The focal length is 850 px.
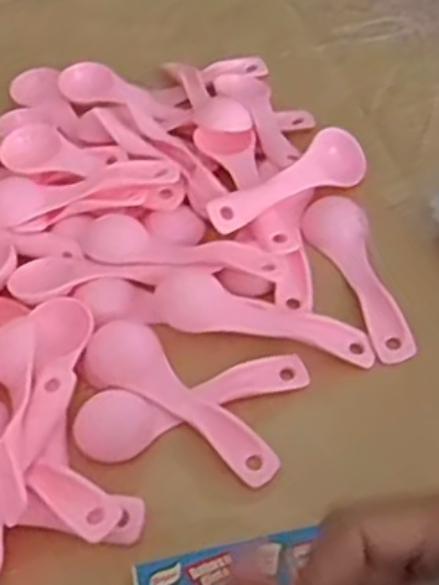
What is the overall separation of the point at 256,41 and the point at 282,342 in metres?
0.25

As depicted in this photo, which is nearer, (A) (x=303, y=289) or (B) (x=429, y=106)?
(A) (x=303, y=289)

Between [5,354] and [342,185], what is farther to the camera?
[342,185]

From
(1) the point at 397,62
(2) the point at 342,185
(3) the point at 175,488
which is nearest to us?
(3) the point at 175,488

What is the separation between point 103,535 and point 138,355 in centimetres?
9.1

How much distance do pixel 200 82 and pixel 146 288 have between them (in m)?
0.17

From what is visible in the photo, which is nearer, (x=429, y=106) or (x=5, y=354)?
(x=5, y=354)

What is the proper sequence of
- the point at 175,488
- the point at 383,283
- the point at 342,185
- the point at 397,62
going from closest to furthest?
the point at 175,488, the point at 383,283, the point at 342,185, the point at 397,62

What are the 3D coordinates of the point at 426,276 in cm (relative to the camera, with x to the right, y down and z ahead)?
(10.9, -0.8, 44.3)

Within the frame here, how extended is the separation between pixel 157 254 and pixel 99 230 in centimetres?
3.9

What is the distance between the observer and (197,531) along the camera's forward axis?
15.27 inches

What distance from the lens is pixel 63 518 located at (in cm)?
37.3

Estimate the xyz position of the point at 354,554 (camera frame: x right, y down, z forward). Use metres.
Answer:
(0.041, 0.079, 0.258)

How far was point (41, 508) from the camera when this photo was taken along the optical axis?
1.253 ft

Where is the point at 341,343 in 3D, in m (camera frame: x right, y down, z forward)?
(0.061, 0.026, 0.427)

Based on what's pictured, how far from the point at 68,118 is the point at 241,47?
131mm

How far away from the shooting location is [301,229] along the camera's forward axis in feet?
1.58

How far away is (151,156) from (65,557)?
0.766 ft

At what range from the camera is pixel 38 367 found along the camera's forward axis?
41.8 cm

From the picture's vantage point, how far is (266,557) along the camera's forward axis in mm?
360

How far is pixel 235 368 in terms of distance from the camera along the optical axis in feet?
1.40

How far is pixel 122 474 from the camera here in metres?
0.40

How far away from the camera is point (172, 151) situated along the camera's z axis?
499 millimetres
